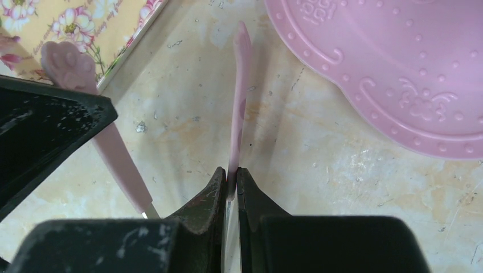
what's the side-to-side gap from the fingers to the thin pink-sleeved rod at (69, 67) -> 0.080 metres left
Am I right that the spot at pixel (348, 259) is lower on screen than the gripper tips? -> yes
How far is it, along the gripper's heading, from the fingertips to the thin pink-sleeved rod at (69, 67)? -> 0.023 metres
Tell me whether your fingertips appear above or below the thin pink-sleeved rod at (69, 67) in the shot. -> below
